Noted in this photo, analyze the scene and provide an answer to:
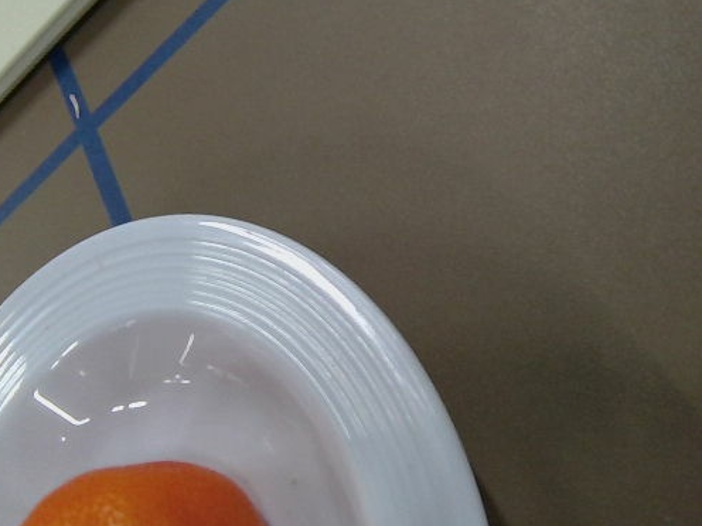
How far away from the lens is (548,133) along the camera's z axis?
0.19 metres

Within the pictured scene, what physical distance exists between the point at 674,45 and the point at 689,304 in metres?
0.07

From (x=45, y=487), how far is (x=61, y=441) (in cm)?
1.7

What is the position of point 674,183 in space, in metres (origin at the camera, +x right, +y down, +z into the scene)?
(0.085, -0.021, 0.170)

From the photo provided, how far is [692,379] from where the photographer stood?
0.513 feet

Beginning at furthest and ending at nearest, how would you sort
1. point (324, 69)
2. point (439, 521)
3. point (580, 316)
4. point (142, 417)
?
point (324, 69)
point (142, 417)
point (580, 316)
point (439, 521)

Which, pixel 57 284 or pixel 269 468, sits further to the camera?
pixel 57 284

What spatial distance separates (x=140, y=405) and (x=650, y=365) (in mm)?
155

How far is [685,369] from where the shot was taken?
0.16 m

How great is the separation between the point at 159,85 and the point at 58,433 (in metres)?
0.14

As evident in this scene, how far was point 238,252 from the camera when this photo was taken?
0.619 ft

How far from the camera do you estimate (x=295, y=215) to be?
0.23 meters

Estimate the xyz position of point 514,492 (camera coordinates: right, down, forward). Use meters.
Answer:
(0.043, 0.060, 0.169)

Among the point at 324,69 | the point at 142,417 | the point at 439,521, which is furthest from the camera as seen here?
the point at 324,69

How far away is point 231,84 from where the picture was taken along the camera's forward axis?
0.849 ft

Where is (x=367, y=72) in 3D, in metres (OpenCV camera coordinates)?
(0.006, -0.066, 0.228)

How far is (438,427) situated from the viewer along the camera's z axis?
14.7cm

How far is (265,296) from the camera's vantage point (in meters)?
0.18

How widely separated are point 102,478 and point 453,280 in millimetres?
111

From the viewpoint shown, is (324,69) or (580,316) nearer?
(580,316)

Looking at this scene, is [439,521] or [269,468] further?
[269,468]

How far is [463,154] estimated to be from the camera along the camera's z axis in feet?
0.66

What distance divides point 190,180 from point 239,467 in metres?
0.12
